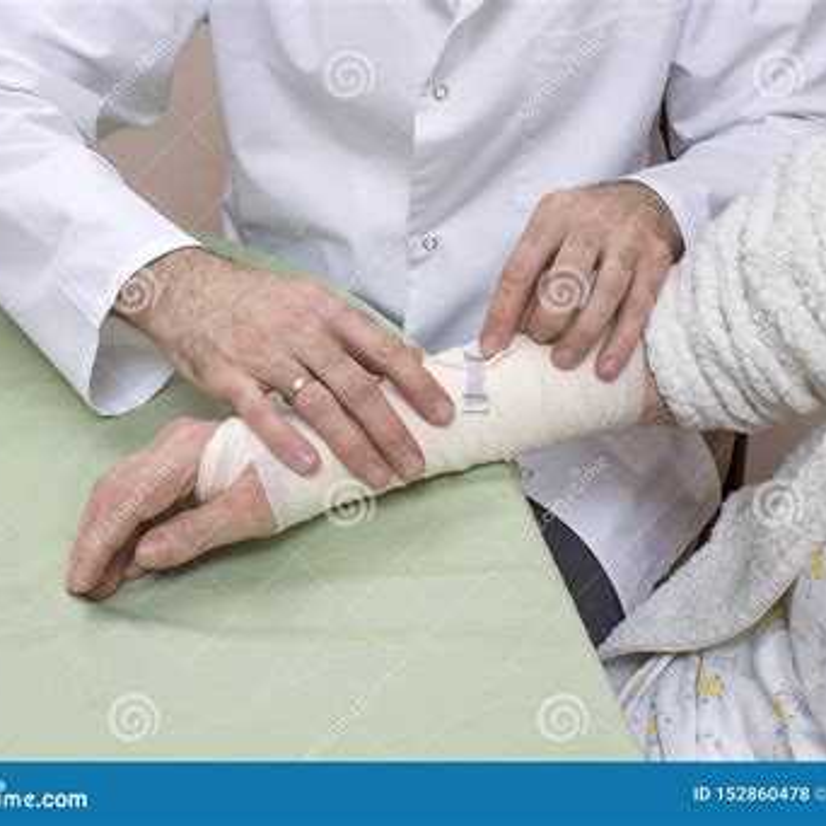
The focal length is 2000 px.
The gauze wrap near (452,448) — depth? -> 1.090 meters
